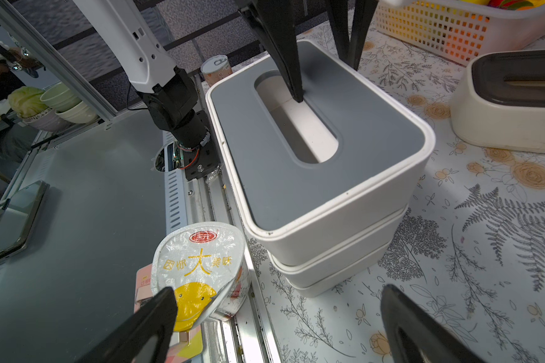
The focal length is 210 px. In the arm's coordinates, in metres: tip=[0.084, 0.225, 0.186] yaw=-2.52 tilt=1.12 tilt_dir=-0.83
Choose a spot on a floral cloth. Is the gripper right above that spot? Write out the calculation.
Floral cloth: at (476, 258)
Going straight down, the gripper lands at: (314, 326)
Error right in the image: about 0.187 m
Error up in the image: about 0.059 m
Image right, in the arm's axes = (cos(yaw), sin(yaw)) = (cos(-2.52), sin(-2.52)) = (-0.813, -0.582)
Image up, in the arm's axes = (-sin(yaw), cos(yaw)) = (0.582, -0.813)
Move = error right * image right + error up * image up = 0.187 * (-0.813, -0.582) + 0.059 * (0.582, -0.813) = (-0.118, -0.157) m
Goal = tip + move = (0.084, 0.225) + (-0.118, -0.157) = (-0.034, 0.068) m
Length of the move = sqrt((-0.118)^2 + (-0.157)^2) = 0.196 m
Lined up (within 0.02 m)? 0.196 >= 0.02, so no
